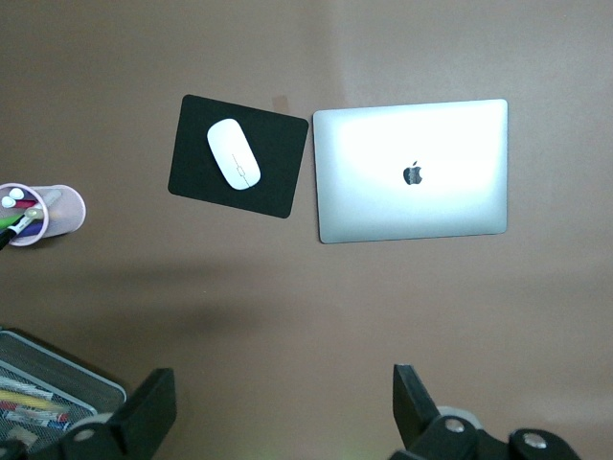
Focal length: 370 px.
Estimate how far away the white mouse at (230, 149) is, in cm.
57.0
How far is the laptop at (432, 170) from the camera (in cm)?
58.7
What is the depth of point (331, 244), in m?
0.613
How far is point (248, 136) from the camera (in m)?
0.591
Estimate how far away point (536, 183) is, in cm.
59.0
